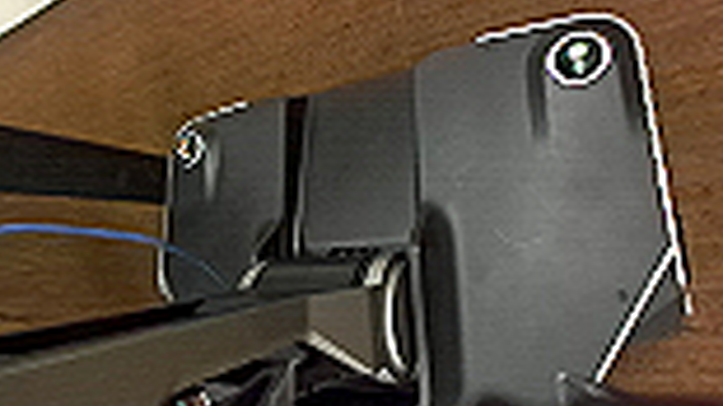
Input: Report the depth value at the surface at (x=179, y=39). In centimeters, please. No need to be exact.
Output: 100 cm
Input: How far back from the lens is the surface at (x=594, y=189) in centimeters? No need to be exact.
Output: 39 cm
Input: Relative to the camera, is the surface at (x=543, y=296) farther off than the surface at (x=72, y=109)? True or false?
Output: false
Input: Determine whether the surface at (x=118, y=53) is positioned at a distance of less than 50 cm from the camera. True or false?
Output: false
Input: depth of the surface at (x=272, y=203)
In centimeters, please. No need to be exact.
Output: 56 cm
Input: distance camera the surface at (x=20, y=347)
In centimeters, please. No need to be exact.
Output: 22 cm
